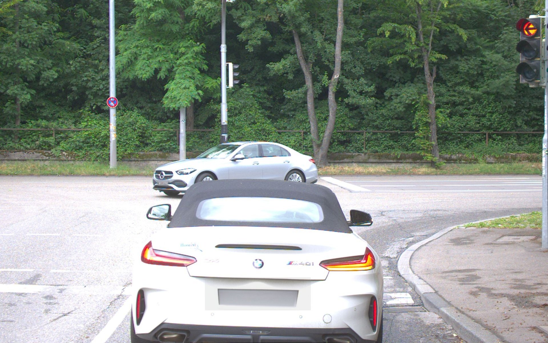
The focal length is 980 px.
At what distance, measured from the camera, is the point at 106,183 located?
3222cm

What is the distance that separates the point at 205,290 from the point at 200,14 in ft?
110

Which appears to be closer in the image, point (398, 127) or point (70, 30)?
point (398, 127)

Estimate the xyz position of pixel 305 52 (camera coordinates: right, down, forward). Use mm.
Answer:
(1316, -4562, 38808)

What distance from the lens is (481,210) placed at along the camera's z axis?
21.5 metres

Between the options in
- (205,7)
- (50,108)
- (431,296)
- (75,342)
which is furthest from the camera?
(50,108)

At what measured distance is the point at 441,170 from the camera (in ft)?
125

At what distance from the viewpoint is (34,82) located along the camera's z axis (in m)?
39.2

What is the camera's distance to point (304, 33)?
38661 millimetres

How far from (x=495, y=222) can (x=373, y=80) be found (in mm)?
21348

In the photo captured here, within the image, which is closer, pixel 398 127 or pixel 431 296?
pixel 431 296

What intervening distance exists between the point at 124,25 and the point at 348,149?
11.9 metres

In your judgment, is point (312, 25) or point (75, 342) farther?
point (312, 25)

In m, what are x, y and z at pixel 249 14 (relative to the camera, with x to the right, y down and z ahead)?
(-0.88, -5.99, 38.53)

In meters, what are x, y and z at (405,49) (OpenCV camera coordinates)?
(5.29, -4.67, 38.73)

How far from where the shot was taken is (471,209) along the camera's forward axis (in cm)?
2147

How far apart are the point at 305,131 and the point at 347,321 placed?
3332 centimetres

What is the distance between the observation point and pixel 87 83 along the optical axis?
40863 mm

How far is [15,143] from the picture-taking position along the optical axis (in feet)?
131

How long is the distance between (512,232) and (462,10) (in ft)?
83.5

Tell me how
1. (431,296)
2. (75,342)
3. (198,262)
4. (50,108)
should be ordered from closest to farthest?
(198,262) < (75,342) < (431,296) < (50,108)

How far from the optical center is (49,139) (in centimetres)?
3939

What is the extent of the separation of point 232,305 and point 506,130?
34.8 metres
